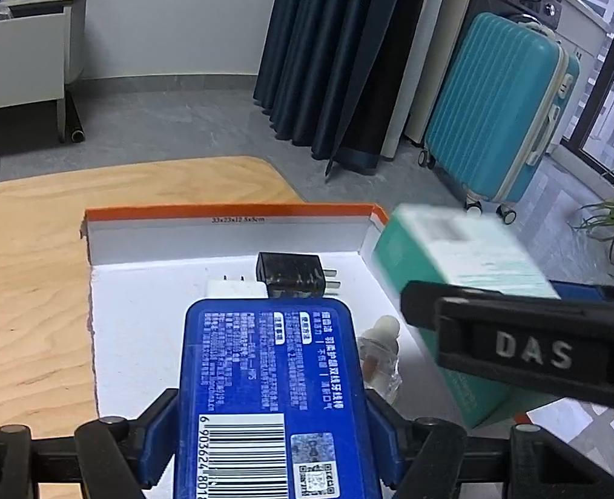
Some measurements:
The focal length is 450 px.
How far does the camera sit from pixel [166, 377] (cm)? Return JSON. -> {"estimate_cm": 22.4}
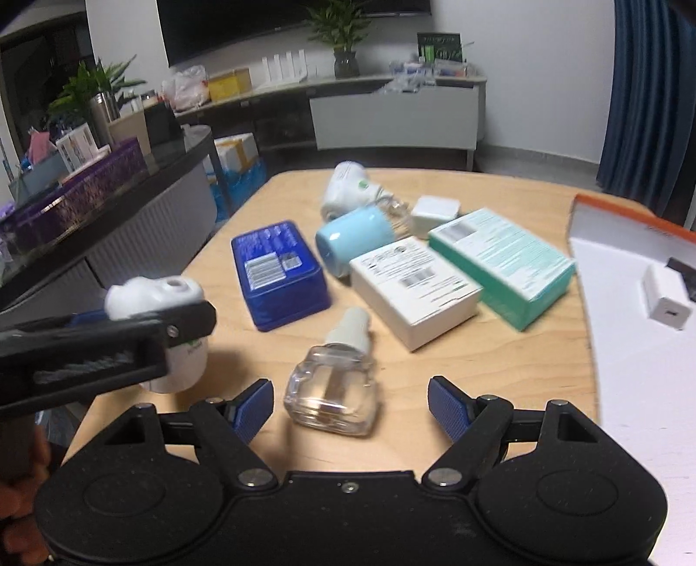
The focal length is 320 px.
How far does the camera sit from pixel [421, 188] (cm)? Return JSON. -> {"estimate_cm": 33.6}
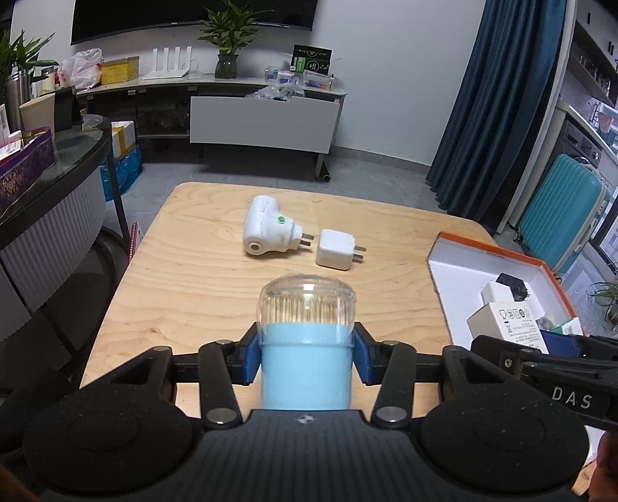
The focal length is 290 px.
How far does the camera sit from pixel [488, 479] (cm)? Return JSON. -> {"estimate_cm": 3.5}
